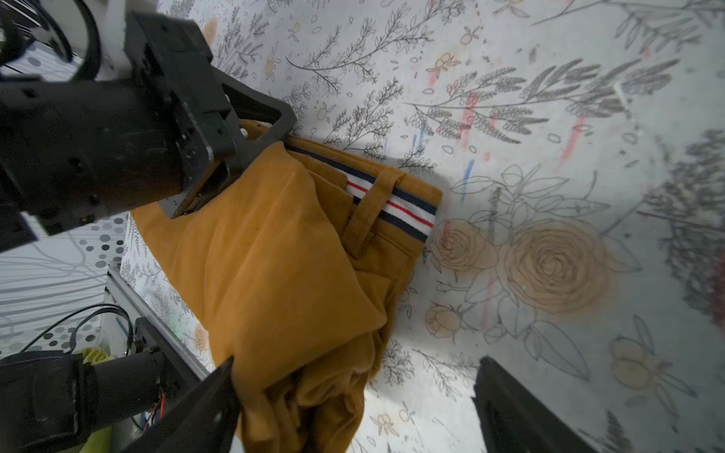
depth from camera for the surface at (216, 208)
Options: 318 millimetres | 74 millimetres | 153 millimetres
153 millimetres
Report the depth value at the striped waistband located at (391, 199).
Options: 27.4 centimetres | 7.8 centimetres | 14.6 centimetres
14.6 centimetres
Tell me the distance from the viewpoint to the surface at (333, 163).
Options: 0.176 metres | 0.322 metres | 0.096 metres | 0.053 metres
0.176 metres
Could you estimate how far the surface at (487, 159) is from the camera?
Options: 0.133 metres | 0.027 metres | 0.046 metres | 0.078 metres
0.133 metres
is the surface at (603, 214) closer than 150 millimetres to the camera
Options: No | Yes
Yes
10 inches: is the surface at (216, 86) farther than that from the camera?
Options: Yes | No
No
